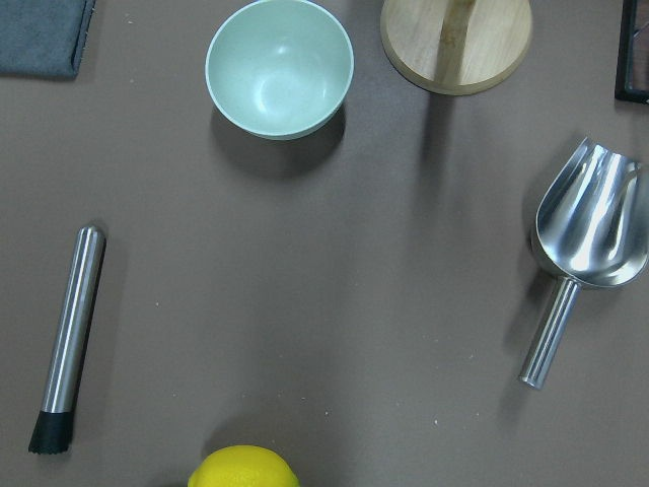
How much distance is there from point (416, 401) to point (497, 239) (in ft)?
0.544

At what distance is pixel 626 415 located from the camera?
407 millimetres

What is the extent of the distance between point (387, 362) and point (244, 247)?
0.566 feet

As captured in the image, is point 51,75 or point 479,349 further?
point 51,75

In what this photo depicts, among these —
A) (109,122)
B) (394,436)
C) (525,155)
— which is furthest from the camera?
(109,122)

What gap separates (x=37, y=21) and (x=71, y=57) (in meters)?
0.061

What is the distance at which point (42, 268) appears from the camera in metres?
0.462

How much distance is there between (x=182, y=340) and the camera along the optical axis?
0.442 meters

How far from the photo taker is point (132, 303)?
450mm

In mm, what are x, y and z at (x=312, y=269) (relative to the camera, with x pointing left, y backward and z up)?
(12, -445, -26)

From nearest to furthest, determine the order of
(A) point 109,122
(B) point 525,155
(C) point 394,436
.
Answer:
(C) point 394,436, (B) point 525,155, (A) point 109,122

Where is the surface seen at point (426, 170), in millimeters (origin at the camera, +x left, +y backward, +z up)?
(-97, -453, 69)

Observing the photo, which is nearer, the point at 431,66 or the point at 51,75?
the point at 431,66

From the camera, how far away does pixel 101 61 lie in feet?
1.625

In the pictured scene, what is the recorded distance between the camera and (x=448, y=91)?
0.461 m

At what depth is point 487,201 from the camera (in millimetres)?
445

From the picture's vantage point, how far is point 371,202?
452 mm

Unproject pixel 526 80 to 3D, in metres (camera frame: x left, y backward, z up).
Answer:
(-0.198, -0.462, 0.159)

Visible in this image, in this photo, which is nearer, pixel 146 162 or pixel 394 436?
pixel 394 436

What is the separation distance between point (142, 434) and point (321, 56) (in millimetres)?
394

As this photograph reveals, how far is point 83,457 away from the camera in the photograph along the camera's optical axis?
430mm

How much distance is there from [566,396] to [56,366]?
1.498ft

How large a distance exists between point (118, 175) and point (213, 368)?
0.710 feet
